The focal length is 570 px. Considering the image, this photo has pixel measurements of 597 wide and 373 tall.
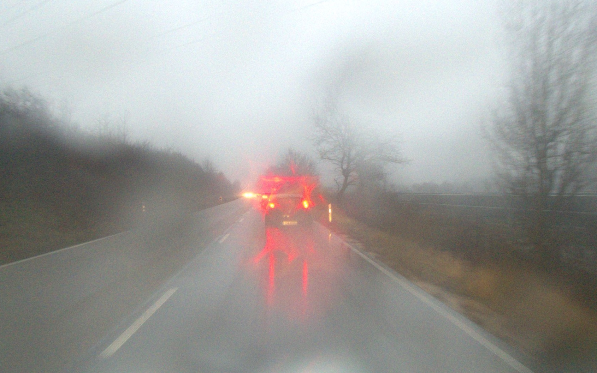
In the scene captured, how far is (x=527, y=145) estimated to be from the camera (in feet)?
51.4

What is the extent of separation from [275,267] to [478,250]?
24.2 ft

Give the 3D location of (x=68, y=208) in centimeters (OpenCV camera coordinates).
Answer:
(-1091, 98, 2700)

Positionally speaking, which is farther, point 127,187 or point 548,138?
point 127,187

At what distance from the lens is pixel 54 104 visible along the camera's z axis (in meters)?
28.4

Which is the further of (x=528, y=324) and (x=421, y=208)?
(x=421, y=208)

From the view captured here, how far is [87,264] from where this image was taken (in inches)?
483

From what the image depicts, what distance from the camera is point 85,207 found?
95.0 feet

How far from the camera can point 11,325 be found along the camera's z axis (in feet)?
22.0

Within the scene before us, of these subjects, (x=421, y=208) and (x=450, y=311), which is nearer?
(x=450, y=311)

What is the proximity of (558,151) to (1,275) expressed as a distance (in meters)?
13.8

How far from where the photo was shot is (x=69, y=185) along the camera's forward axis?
28581 mm

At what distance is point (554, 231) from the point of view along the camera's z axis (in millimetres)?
15422

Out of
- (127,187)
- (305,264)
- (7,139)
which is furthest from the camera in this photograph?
(127,187)

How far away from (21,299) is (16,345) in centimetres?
272

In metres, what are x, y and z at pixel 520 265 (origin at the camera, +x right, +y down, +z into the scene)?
(6.06, 2.06, 15.58)

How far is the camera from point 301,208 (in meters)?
18.7

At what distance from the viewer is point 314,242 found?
1850cm

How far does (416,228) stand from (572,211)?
32.1ft

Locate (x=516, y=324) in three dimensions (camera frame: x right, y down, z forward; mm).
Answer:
(2596, 1565, 6805)

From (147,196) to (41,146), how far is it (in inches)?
213

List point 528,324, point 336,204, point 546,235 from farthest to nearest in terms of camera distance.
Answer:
point 336,204
point 546,235
point 528,324

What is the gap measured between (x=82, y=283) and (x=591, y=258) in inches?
425
